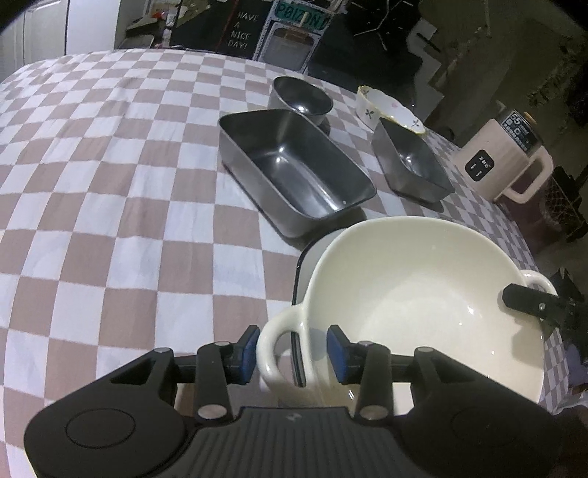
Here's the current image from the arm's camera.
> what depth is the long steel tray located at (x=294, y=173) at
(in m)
About 0.279 metres
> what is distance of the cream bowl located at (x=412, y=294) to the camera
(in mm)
About 204 millimetres
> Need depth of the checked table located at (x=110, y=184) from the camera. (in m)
About 0.191 metres
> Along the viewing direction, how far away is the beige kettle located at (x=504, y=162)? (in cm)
About 42.1 centimetres
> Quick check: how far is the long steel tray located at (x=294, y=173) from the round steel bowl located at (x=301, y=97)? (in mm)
About 155 millimetres
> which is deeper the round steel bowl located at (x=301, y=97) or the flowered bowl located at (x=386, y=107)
The flowered bowl
